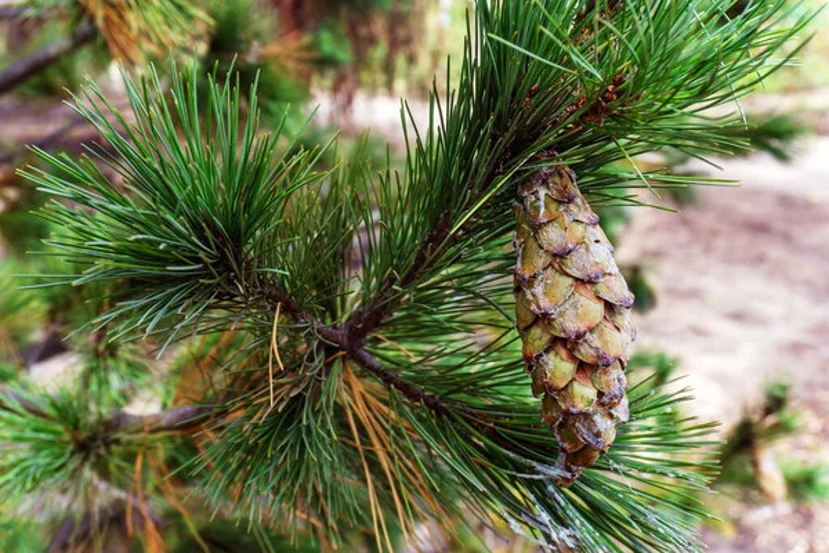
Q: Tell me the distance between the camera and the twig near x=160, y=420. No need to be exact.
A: 54 centimeters
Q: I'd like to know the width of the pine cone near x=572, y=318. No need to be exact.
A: 4 centimeters
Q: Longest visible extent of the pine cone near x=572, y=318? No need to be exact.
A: 12 centimeters
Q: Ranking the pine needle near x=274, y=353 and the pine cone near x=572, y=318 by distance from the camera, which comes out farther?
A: the pine needle
